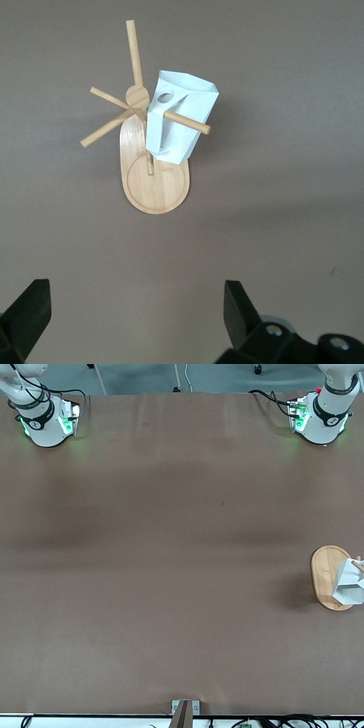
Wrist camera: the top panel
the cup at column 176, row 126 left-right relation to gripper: right
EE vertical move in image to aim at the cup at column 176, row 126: up
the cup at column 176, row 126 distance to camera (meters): 0.366
